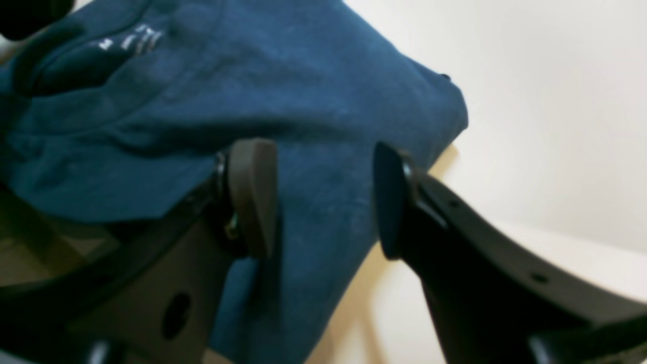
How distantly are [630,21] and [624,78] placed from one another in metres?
0.055

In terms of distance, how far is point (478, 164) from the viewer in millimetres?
203

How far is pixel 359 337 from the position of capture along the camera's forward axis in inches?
6.99

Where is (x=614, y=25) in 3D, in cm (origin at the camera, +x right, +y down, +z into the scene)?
(24.9, -13.5, 23.1)

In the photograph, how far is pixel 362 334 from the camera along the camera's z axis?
178 millimetres

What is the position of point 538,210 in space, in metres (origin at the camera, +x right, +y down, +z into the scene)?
(0.158, 0.020, 0.203)

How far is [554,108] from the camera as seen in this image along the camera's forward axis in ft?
0.708

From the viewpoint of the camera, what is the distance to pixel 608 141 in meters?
0.217

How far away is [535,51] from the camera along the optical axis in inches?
8.67

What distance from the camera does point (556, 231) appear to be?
0.662 feet

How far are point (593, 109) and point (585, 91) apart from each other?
16mm

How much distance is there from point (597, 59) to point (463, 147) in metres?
0.147

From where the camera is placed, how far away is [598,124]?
0.218m

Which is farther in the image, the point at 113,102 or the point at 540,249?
the point at 540,249

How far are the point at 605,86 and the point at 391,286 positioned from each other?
9.49 inches

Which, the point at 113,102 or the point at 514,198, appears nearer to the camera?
the point at 113,102

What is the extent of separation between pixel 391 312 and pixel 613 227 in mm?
184

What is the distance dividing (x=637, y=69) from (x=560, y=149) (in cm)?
10.9

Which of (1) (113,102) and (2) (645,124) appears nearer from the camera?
(1) (113,102)

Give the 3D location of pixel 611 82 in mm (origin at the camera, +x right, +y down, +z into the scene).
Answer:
(237, -82, 224)

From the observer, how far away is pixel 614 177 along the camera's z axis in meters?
0.213
